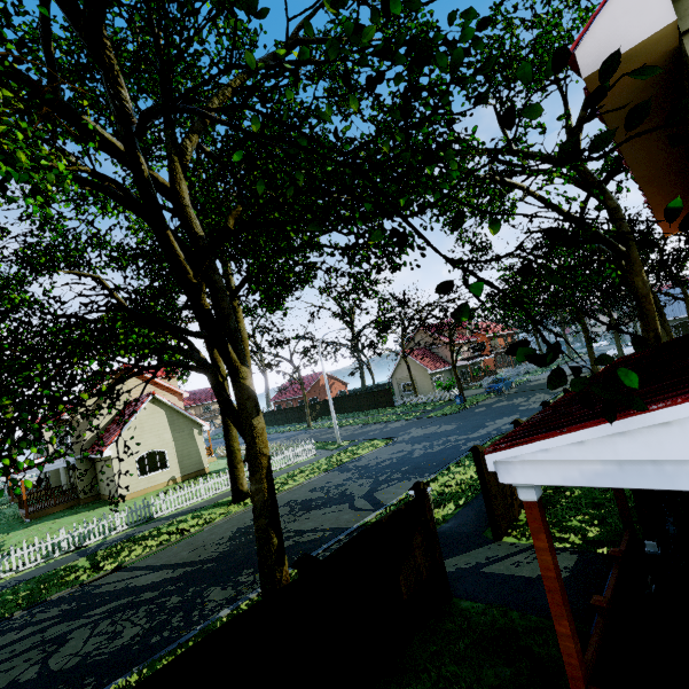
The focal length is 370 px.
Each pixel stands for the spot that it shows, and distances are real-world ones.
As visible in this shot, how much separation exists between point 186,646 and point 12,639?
231 inches

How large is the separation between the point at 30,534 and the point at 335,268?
2200 cm

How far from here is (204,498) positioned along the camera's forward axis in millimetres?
19826

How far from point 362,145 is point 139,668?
32.6 feet

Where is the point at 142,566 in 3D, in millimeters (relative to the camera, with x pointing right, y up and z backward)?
(-6872, -7591, -12548)

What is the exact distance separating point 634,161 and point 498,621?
22.9ft

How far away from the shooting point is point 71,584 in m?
12.4

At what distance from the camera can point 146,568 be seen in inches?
487

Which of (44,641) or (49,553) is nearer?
(44,641)

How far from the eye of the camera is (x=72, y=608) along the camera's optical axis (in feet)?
34.9

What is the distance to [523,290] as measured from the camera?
17976 mm

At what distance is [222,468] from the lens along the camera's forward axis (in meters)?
27.8

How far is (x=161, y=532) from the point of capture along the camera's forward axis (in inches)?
615

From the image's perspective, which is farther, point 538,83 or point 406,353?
point 406,353

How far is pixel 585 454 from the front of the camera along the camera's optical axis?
2.93 m

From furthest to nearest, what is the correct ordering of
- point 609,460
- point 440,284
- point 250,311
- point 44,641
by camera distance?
1. point 250,311
2. point 44,641
3. point 609,460
4. point 440,284

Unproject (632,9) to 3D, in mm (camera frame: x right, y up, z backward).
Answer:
(1809, 2102, -2295)

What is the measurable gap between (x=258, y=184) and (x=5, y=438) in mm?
6351

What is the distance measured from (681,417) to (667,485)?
0.52 m

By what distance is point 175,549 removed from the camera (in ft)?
44.2

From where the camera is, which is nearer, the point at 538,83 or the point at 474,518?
the point at 474,518

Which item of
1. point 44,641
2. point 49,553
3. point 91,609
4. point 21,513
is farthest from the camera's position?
point 21,513

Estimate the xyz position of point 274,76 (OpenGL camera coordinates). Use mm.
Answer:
(-659, 2536, -3492)
